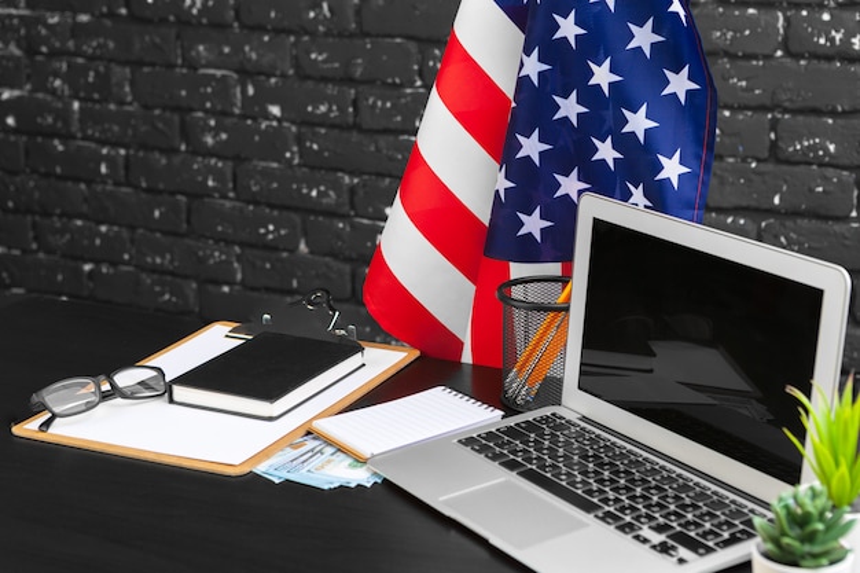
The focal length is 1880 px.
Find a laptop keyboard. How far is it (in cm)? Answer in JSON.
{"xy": [618, 487], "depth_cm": 139.8}
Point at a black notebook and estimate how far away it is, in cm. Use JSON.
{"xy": [267, 375], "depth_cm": 157.6}
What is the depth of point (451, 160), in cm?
177.5
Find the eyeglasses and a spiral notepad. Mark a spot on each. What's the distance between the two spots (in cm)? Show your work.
Eyeglasses: pixel (95, 392), depth ≈ 156.0 cm
Spiral notepad: pixel (403, 421), depth ≈ 152.9 cm
Gap across the image ≈ 25.7 cm
Depth gap = 156.0 − 152.9 = 3.1 cm
Distance = √(gap across the image² + depth gap²) = √(25.7² + 3.1²) = 25.9 cm
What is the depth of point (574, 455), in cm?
145.0
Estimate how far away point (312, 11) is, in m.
2.335
